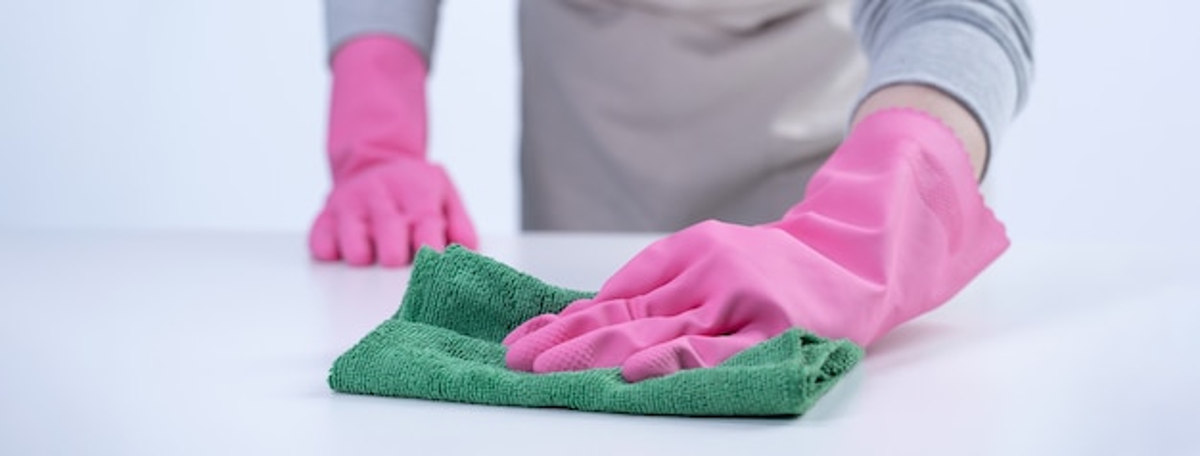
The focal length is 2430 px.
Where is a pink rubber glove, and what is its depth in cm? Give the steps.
Location: (788, 263)
Edges: (512, 366), (976, 190)
Size in pixels = sqrt((976 - 512)**2 + (366 - 190)**2) = 496 px
Real size ~ 25.0 cm
Distance = focal length * real size / size in pixels = 2430 * 25.0 / 496 = 122.5 cm
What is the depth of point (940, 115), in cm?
140.2
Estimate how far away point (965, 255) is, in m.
1.361
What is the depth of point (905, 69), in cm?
145.4
